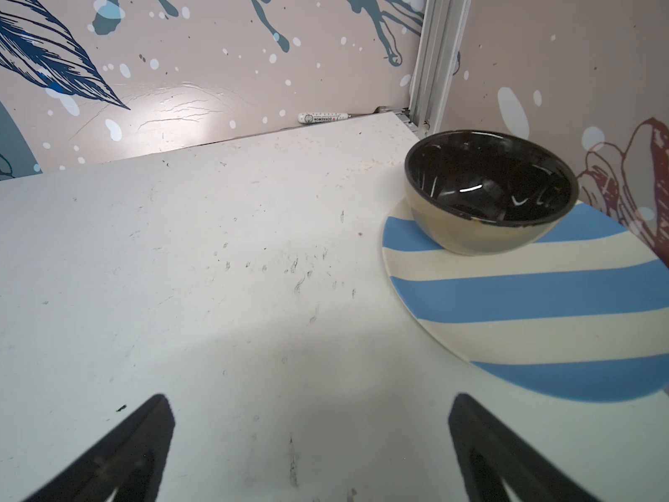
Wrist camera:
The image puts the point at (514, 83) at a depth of 32.3 centimeters.
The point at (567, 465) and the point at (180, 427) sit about 21.3 centimeters from each other.
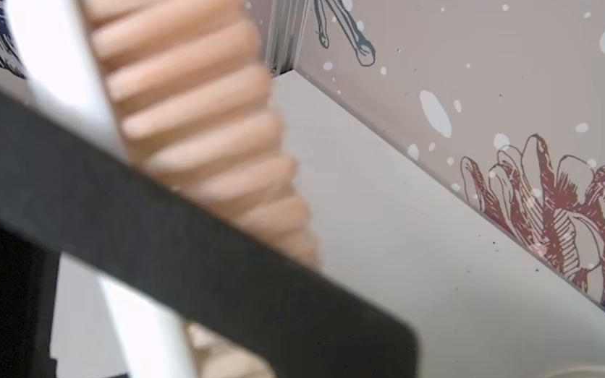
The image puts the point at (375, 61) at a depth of 73.8 centimeters.
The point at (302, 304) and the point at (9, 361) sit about 7.8 centimeters from each other.
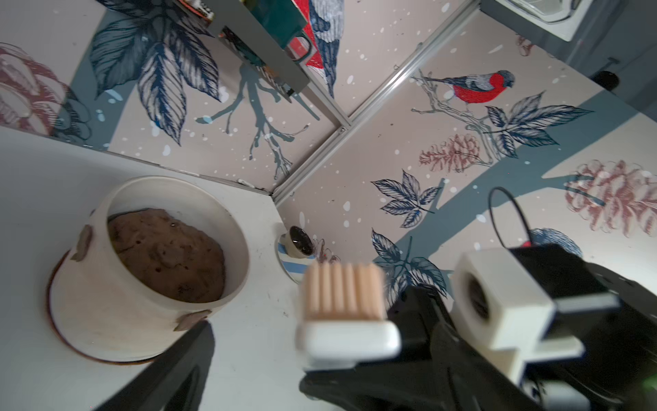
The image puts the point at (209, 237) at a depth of 43.0 centimeters.
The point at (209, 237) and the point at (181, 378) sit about 39.2 centimeters from each other.
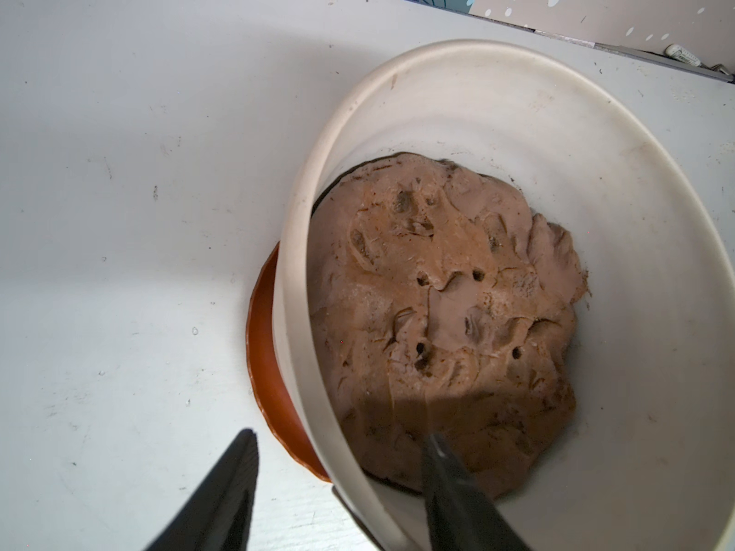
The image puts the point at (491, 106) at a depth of 16.8 centimeters.
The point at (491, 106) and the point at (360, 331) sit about 13.0 centimeters from each other.
